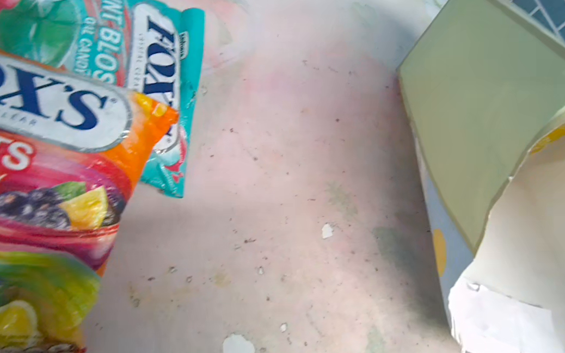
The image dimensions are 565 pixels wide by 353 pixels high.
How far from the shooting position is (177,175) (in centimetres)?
23.5

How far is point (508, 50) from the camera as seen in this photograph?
0.675 feet

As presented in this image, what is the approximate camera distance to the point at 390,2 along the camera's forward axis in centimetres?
47.4

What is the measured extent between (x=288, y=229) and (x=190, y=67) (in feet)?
0.411

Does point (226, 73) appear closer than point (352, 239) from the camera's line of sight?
No

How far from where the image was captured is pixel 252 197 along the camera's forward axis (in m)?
0.266

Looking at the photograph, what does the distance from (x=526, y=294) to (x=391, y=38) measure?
12.15 inches

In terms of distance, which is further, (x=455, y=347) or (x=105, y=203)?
(x=455, y=347)

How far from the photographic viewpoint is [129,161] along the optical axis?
186 millimetres

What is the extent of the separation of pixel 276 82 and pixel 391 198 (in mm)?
139

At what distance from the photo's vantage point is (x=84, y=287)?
17.6 centimetres

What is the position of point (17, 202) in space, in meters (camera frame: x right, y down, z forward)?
(-0.099, 0.009, 0.161)

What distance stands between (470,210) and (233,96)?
0.639ft

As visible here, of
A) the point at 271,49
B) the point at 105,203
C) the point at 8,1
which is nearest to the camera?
the point at 105,203

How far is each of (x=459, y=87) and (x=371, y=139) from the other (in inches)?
4.29

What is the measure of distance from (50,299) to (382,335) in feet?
0.644

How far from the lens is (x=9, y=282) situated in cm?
16.1

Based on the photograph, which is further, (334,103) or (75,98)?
(334,103)

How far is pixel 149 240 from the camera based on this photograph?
229 mm

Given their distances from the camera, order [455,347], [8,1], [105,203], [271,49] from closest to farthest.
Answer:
[105,203] → [8,1] → [455,347] → [271,49]

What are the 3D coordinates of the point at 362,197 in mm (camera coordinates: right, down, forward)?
(69, 18, 304)

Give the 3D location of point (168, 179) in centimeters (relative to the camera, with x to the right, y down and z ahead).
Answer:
(-6.4, 0.2, 23.0)

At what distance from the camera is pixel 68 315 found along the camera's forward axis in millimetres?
174
